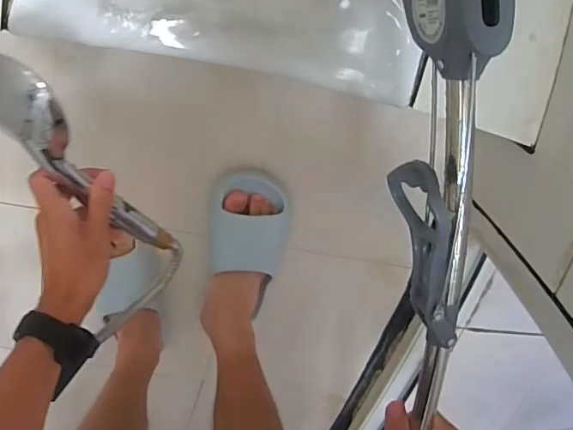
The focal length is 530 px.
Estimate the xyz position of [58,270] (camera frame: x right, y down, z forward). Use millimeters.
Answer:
(-184, 46, 398)

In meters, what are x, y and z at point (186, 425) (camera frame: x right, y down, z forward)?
(-0.168, 0.388, 0.905)

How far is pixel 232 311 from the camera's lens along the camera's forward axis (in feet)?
2.274

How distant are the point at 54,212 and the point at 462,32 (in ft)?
1.118

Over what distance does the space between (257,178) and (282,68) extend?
0.707 ft

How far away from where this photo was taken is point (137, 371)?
672mm

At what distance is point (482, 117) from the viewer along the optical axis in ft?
1.918

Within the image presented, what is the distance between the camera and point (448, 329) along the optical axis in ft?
1.253

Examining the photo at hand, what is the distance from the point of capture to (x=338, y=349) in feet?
2.914

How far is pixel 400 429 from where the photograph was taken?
0.424 m

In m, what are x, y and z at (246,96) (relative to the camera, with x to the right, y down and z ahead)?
(-0.047, -0.148, 0.652)

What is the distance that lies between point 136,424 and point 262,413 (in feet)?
0.562

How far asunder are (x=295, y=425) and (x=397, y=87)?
2.283 ft

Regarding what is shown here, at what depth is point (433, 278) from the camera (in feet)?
1.197

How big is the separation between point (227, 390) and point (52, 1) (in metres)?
0.480

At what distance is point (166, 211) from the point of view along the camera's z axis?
708mm

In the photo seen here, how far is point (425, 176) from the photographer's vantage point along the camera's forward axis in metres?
0.345
